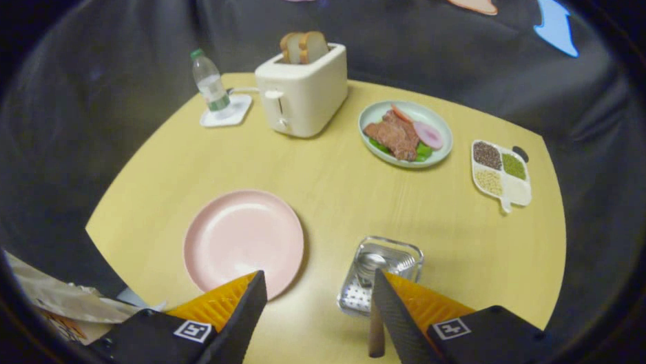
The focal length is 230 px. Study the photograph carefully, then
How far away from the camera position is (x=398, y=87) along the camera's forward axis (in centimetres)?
62.8

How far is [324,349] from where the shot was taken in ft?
0.78

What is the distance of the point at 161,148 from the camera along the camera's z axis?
52.3cm

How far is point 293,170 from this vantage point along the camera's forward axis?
0.43 meters

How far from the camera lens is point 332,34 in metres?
0.54

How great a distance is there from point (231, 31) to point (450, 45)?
74.6cm

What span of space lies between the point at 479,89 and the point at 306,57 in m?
0.50

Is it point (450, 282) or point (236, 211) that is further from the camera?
point (236, 211)

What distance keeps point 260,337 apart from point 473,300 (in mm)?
337

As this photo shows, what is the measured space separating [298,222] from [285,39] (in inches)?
15.62

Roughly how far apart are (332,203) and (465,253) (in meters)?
0.25

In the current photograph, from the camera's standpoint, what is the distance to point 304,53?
1.191 feet

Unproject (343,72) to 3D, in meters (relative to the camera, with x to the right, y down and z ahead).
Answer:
(0.045, -0.283, 0.450)

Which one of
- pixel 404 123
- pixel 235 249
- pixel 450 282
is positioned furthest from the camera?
pixel 404 123

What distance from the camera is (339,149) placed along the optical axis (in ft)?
1.46

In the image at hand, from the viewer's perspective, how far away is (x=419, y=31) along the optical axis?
0.43 m

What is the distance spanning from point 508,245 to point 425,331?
1.218ft

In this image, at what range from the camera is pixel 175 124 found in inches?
22.89

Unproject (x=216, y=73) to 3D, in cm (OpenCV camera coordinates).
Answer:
(-25.4, -30.0, 43.8)

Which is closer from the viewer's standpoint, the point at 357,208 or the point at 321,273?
the point at 321,273

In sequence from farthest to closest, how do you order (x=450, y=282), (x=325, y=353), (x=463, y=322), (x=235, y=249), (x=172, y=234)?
(x=172, y=234) > (x=235, y=249) > (x=450, y=282) > (x=325, y=353) > (x=463, y=322)

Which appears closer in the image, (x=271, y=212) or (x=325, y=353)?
(x=325, y=353)

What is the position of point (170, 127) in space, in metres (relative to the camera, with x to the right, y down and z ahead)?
(-0.484, -0.203, 0.578)
